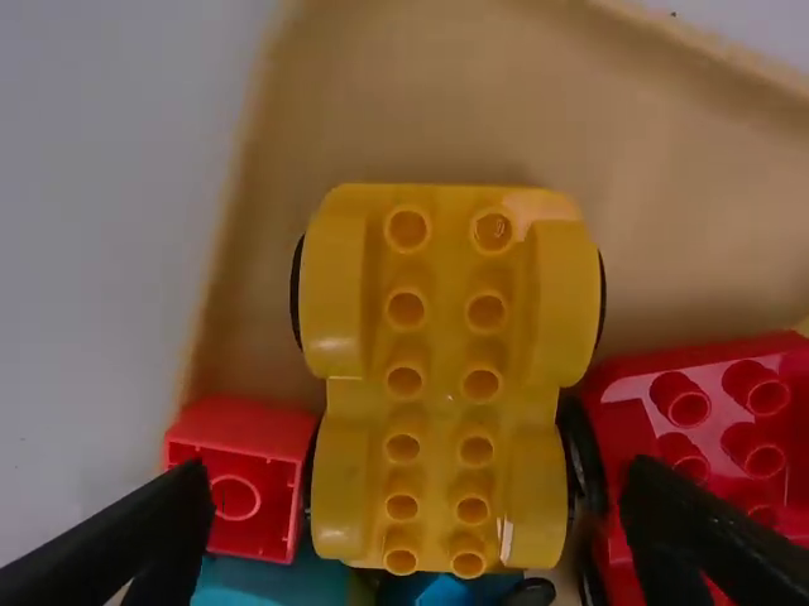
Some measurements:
Input: With the camera looking straight north, which compass direction, west or east, leads from the red studded plastic block located at [721, 436] toward the teal plastic block located at [269, 580]?
Output: west
Input: Which way, left or right, would I slide the gripper in a photo edit to move it away from the red studded plastic block located at [721, 436]?
Output: left
Input: Suppose the image is mirrored so that its left and right trade places. Is the teal plastic block located at [269, 580] then on the left or right side?
Output: right
